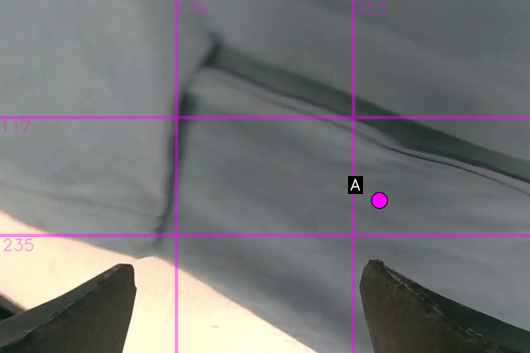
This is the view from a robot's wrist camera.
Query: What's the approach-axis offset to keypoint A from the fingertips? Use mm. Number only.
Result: 41
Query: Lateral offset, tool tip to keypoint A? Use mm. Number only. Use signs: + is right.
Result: +61
